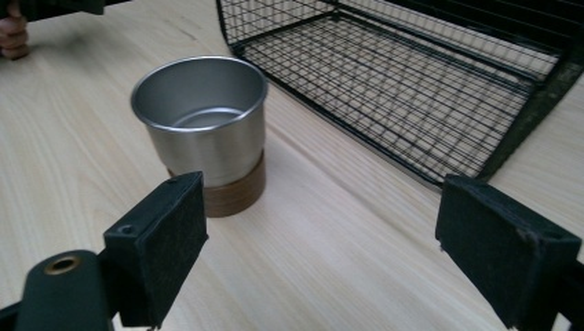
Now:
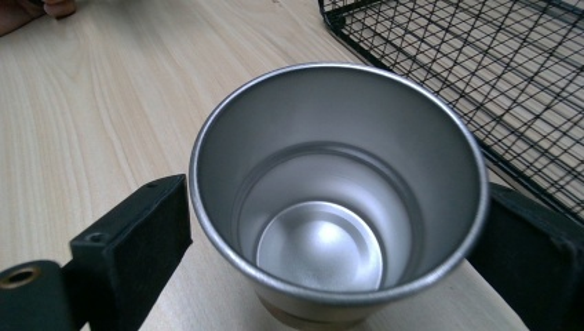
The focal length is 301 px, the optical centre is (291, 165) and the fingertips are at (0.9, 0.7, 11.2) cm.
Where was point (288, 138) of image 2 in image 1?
[190, 101]
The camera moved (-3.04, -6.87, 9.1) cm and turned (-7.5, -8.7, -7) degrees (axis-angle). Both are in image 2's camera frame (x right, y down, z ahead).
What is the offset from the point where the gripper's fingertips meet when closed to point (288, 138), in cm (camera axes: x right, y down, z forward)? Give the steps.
Match in image 1: (190, 101)
Lens distortion: small
Without the rotation = (190, 101) rotated by (7.5, 8.7, 7) degrees = (247, 52)
Parallax in y = 52 - 138 = -86 px
Pixels from centre = 52 - 165 = -113 px
Depth = (focal length * move down - pixels from centre * move ahead) / parallax = (301 * (-6.87) - (-113) * 9.1) / (-86) = (-2067.87 - (-1028.3)) / (-86) = -1039.57 / (-86) = 12.1 cm
Right of the camera = (x - centre x) * depth / focal length = (288 - 291) * 12.1 / 301 = -0.1 cm
Down from the camera = (y - centre y) * depth / focal length = (138 - 165) * 12.1 / 301 = -1.1 cm
From the fingertips = (right, down, depth) - fingertips = (-0.1, -1.1, 12.1) - (0.9, 0.7, 11.2) = (-1.0, -1.8, 0.9) cm
Would the fingertips close on that exact spot? maybe
